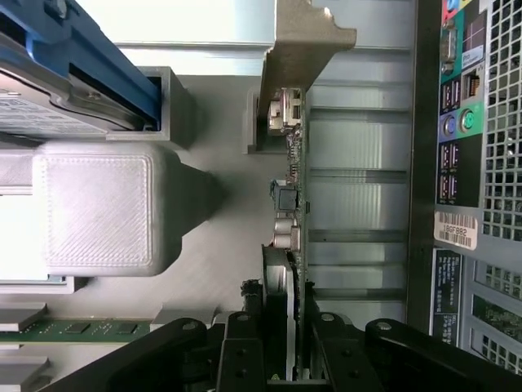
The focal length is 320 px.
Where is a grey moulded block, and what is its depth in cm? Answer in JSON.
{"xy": [97, 211], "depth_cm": 6.5}
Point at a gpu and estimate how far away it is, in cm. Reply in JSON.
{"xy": [294, 213], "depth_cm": 14.2}
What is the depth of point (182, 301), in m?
0.208
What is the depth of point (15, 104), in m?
0.110
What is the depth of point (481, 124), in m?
0.157
